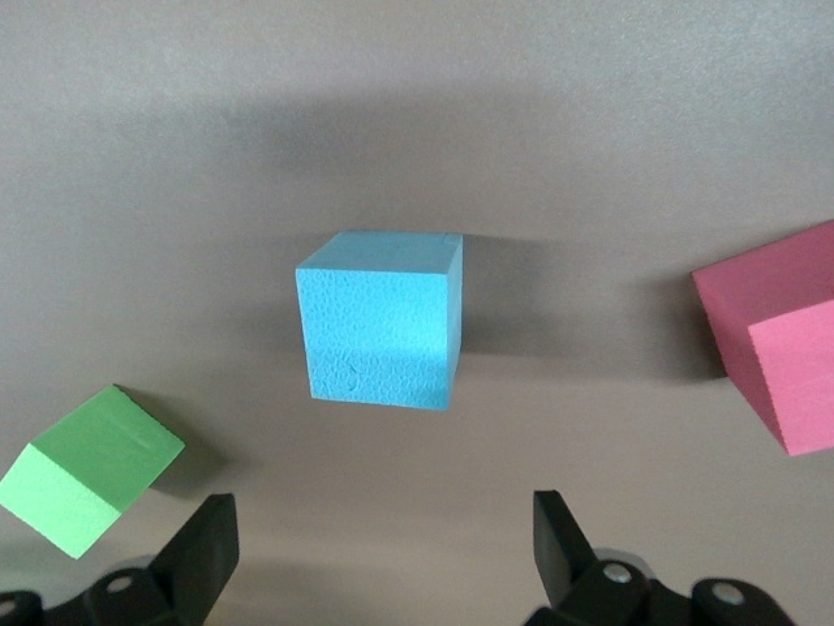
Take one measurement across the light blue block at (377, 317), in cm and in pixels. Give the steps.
True size ≈ 7.7 cm
Endpoints: (375, 403), (380, 232)
Size in pixels = √((380 - 375)² + (403 - 232)²) = 171 px
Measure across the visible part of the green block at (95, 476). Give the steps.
True size ≈ 6.0 cm
Endpoints: (47, 431), (128, 508)
Size in pixels = √((128 - 47)² + (508 - 431)²) = 112 px
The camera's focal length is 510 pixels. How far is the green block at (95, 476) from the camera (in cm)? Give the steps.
Depth = focal length × true size / size in pixels = 510 × 6.0 / 112 = 27.3 cm
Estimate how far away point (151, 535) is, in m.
0.364
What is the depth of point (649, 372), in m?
0.246
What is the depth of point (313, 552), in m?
0.342
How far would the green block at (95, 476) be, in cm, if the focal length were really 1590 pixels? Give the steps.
Depth = focal length × true size / size in pixels = 1590 × 6.0 / 112 = 85.2 cm
